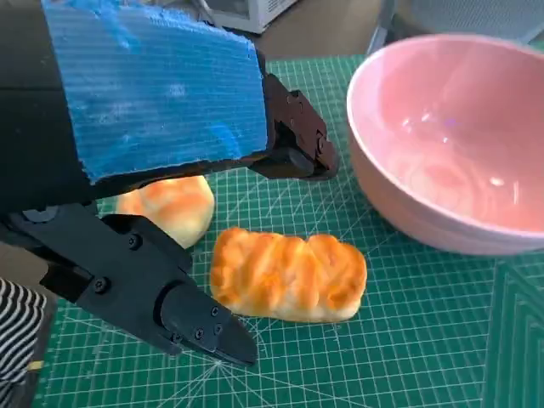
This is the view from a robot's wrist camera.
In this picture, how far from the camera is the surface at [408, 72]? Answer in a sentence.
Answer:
The surface at [408, 72] has a depth from the camera of 295 mm.
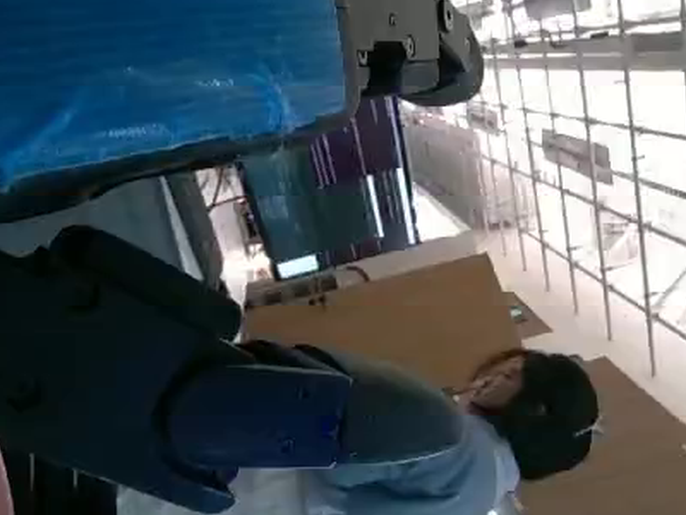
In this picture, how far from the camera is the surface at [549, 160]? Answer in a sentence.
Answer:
The surface at [549, 160] has a depth from the camera of 4693 mm.
